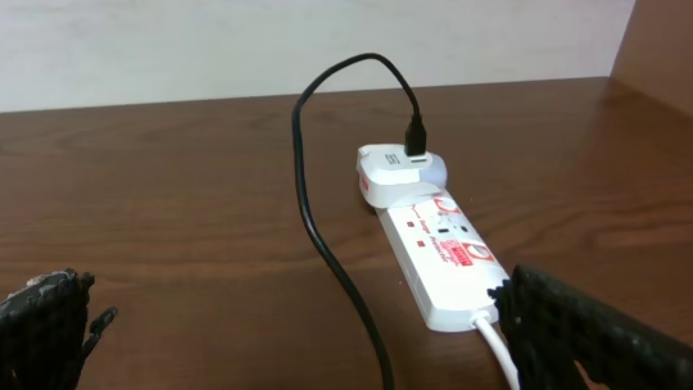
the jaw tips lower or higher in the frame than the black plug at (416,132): lower
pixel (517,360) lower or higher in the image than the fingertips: lower
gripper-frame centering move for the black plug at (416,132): 0.107 metres to the right; 0.055 metres down
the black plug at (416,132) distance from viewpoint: 0.348 metres
